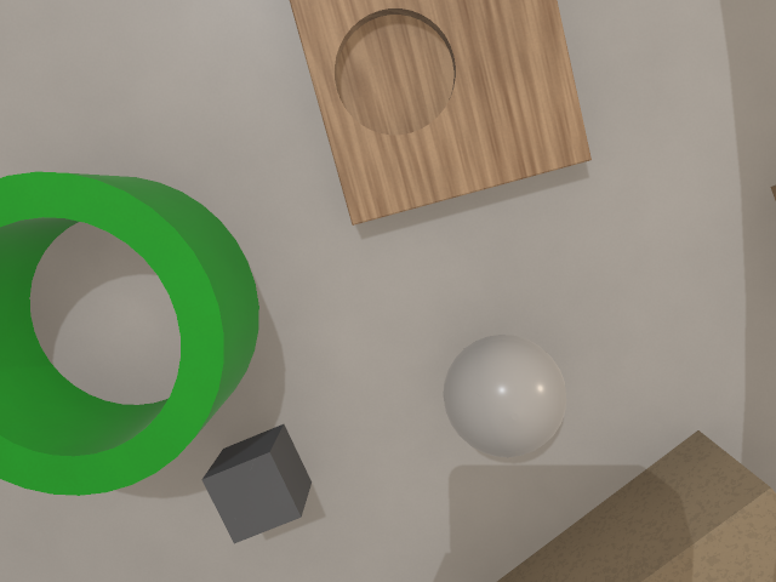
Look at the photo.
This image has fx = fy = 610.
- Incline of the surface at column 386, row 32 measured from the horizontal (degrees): 0
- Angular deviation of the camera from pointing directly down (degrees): 9
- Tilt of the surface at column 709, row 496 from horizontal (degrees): 90
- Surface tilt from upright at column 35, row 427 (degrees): 0
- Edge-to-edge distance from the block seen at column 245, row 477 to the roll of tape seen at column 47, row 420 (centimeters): 1.5
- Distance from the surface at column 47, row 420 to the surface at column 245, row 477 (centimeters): 7.2
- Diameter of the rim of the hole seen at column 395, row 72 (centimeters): 4.2
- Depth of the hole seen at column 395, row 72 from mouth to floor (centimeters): 0.7
